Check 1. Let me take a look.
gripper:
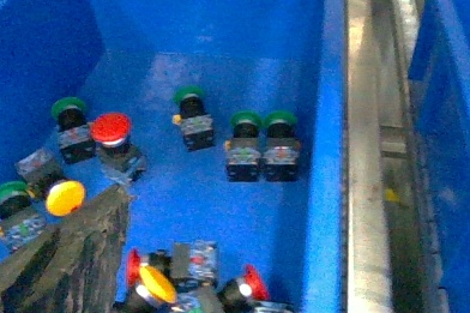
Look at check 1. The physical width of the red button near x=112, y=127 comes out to 41mm.
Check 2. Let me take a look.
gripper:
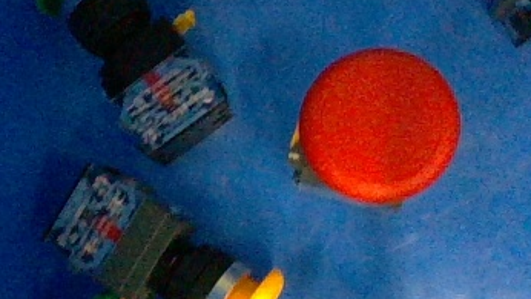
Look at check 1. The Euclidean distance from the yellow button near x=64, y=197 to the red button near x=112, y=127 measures 85mm.
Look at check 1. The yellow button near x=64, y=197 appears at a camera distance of 472mm.
